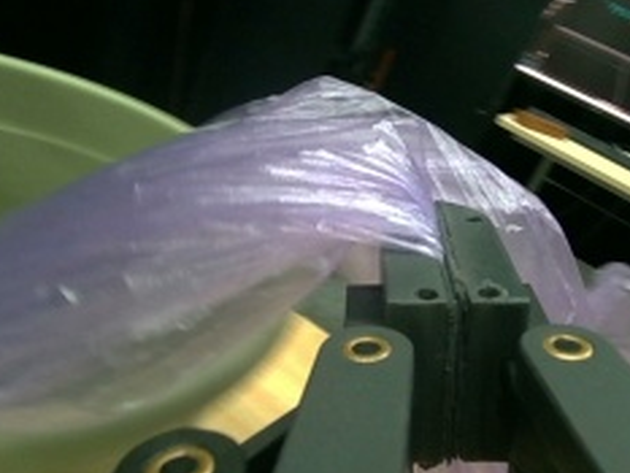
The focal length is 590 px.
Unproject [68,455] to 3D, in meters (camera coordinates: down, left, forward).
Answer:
(0.037, 0.041, 0.106)

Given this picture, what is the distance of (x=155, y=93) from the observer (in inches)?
64.02

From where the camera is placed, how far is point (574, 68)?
5.446 feet

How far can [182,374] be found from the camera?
0.13 metres

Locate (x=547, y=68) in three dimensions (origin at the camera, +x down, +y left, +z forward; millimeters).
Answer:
(-506, -703, 1686)

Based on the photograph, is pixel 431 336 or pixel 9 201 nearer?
pixel 431 336

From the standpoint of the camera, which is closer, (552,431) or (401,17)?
(552,431)

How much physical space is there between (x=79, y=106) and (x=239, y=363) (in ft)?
0.65

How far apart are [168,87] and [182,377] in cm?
161.3

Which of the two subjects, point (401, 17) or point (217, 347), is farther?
point (401, 17)

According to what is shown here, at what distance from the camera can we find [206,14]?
1.57 meters

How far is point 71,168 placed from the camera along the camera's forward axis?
295 millimetres

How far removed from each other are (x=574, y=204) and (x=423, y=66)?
680mm

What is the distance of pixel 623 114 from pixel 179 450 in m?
1.86

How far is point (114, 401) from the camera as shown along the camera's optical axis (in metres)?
0.12

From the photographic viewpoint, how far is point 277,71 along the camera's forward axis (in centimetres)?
164.8

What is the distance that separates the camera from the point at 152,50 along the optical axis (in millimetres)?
1549

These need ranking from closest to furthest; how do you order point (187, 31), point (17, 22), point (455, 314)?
point (455, 314) → point (17, 22) → point (187, 31)

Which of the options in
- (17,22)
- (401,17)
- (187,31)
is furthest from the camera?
(401,17)

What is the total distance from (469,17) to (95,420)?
1827 mm

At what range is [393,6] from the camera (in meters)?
2.00

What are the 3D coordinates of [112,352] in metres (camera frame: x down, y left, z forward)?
(0.022, 0.038, 0.119)

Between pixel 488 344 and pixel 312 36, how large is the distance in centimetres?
161.3
